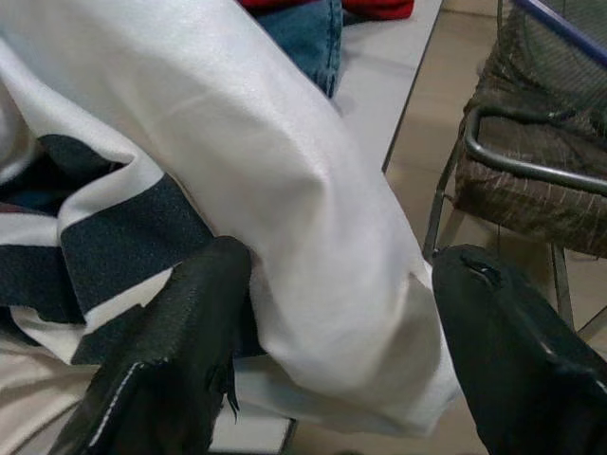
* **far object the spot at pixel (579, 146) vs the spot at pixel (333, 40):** The spot at pixel (579, 146)
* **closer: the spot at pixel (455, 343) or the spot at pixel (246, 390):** The spot at pixel (455, 343)
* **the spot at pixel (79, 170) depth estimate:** 11.0 cm
